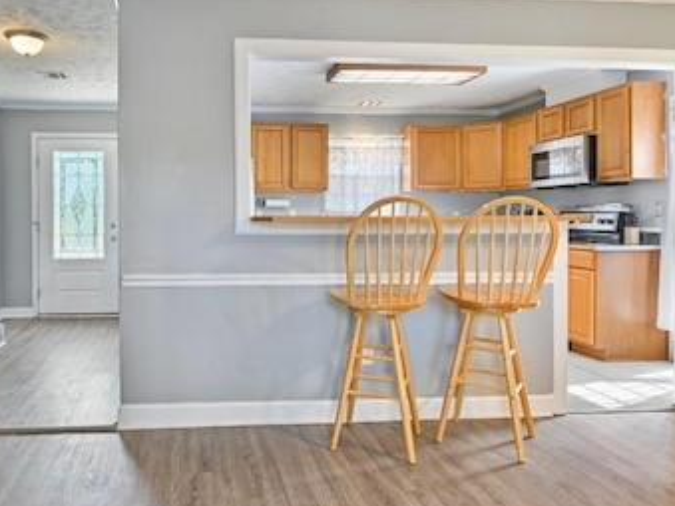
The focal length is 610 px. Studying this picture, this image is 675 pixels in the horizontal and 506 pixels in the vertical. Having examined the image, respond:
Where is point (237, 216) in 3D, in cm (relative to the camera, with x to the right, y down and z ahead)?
(-54, -20, 316)

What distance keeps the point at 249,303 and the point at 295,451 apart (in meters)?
0.77

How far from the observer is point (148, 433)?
9.97 ft

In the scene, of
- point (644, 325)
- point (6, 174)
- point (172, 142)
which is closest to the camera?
point (172, 142)

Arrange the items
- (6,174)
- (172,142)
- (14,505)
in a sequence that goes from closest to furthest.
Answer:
(14,505) < (172,142) < (6,174)

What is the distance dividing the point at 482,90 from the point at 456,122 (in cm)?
110

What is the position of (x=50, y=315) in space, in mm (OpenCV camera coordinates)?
(-3168, 698, 6285)

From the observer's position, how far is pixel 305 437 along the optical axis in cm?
311

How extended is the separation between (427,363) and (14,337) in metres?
3.88

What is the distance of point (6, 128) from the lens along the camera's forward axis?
6034 mm

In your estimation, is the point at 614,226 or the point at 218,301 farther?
the point at 614,226

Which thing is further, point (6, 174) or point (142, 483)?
point (6, 174)

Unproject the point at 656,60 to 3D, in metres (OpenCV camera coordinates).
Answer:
(1.73, -1.08, 3.68)

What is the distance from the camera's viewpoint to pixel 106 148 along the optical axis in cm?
633

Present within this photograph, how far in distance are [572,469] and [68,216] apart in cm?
538

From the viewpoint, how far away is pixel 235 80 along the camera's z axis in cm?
310

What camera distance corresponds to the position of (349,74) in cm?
476

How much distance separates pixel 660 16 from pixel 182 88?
2.70 m

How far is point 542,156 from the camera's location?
19.3ft

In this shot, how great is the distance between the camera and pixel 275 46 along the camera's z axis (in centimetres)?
314

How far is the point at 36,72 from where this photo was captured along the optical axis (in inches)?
186

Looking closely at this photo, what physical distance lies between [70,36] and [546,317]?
3.48 m

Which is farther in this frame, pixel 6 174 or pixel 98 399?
pixel 6 174
